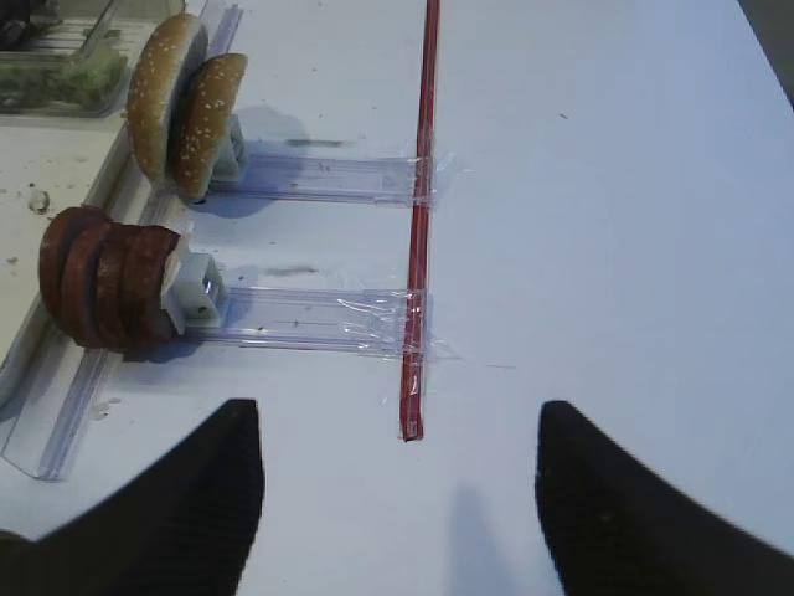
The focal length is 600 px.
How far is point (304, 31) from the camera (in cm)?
49.9
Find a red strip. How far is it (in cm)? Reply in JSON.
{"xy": [421, 237], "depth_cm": 37.1}
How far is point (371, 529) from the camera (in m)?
0.271
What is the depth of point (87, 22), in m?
0.497
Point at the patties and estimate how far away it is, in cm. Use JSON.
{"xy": [106, 279], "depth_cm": 28.0}
